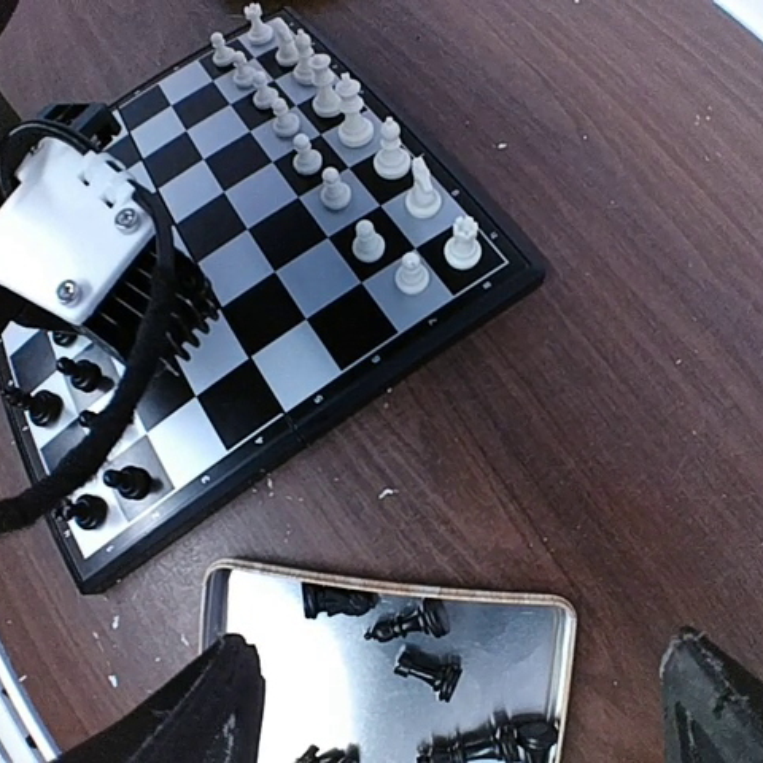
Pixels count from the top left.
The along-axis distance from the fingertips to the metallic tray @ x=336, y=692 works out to 7.7 cm.
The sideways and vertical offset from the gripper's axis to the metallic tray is 5.5 cm to the left and 13.2 cm down.
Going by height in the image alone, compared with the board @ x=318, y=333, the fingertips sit lower.
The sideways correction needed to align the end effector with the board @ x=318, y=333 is 6.4 cm to the left.
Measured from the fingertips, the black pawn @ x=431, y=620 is 12.8 cm away.
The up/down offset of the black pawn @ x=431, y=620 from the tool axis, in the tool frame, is 9.1 cm down.
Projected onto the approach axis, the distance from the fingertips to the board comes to 17.0 cm.
